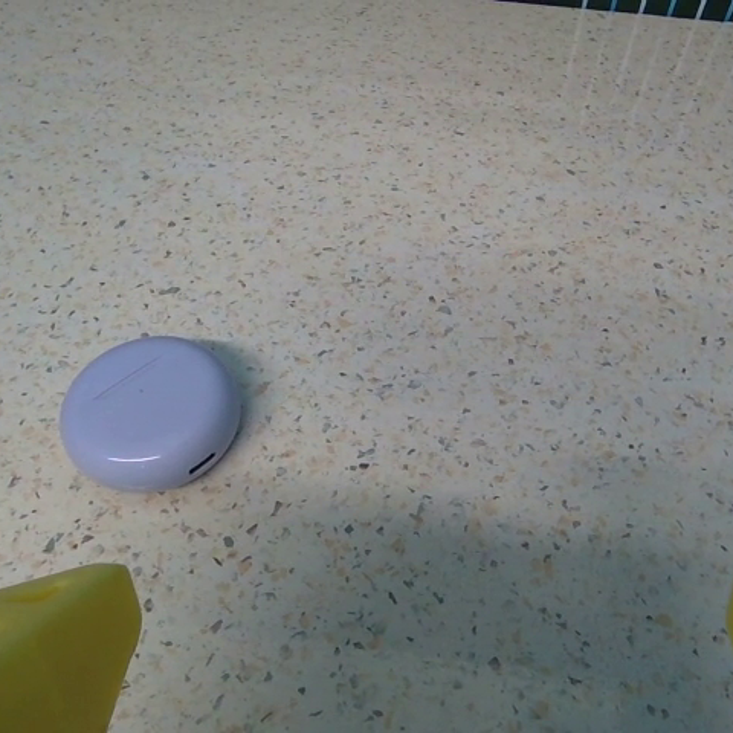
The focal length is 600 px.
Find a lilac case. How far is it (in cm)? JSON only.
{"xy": [150, 413], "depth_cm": 16.4}
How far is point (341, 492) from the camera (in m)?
0.174
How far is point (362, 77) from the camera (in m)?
0.319
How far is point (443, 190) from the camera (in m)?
0.263
